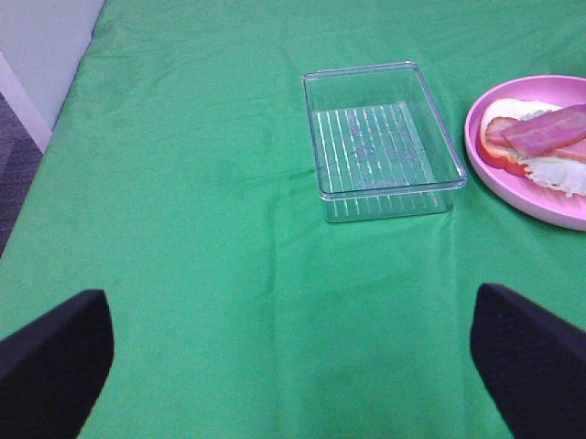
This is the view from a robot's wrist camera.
The forward offset of the bacon at (554, 130) from the gripper's fingertips along the gripper's pointing direction is 33.3 cm.
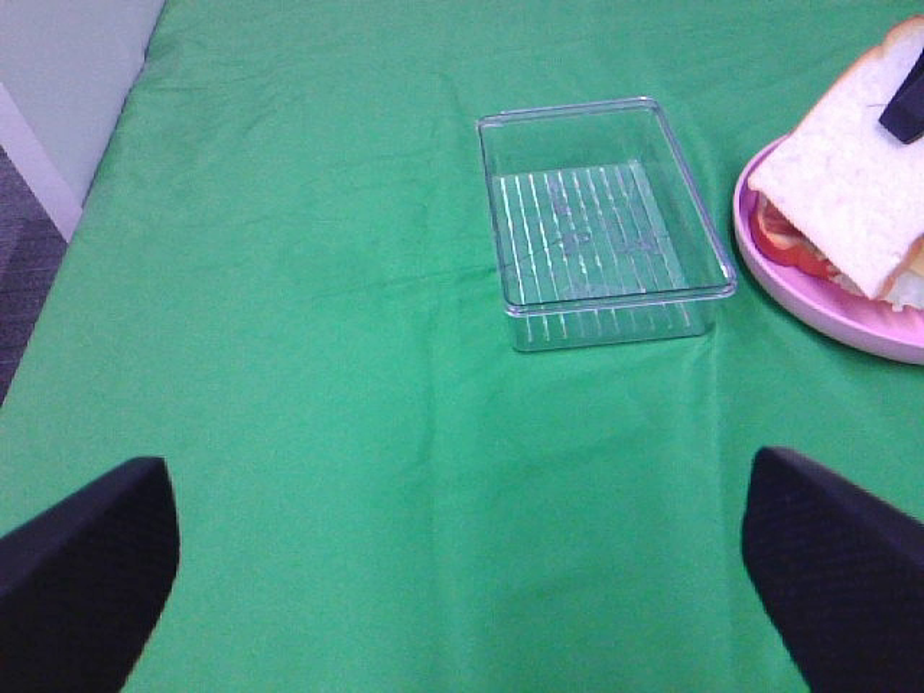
The forward offset of the sandwich from the gripper's fingertips along the gripper's pointing direction is 29.4 cm.
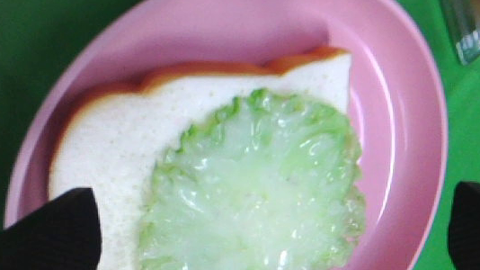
The forward offset of the plate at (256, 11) from the gripper's fingertips along the gripper's pointing direction is 9.1 cm.
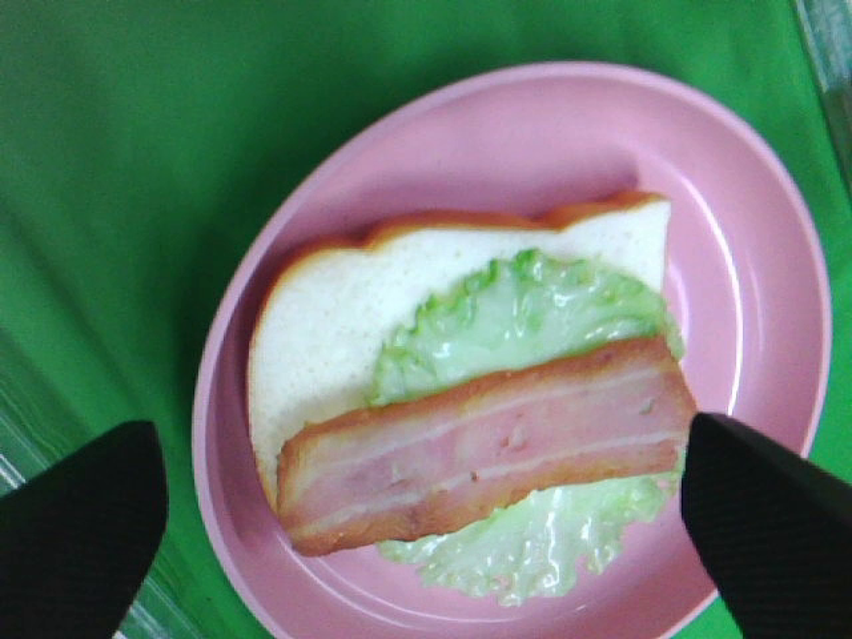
The forward offset of the bacon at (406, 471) from the gripper's fingertips along the gripper's pointing direction is 6.2 cm.
